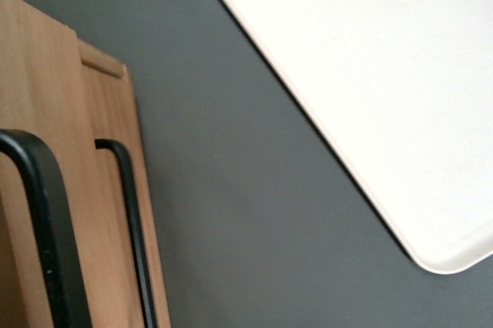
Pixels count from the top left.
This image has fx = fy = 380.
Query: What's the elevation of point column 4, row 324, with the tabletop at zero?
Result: 26.6 centimeters
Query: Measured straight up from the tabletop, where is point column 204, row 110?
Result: 0.0 centimeters
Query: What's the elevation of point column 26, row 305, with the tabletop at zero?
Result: 25.0 centimeters
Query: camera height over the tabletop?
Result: 38.3 centimeters
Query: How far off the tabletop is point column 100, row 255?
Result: 18.1 centimeters
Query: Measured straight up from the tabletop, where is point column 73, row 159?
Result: 18.6 centimeters
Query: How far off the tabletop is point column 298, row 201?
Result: 0.0 centimeters
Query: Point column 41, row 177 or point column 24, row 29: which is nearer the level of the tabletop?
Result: point column 24, row 29
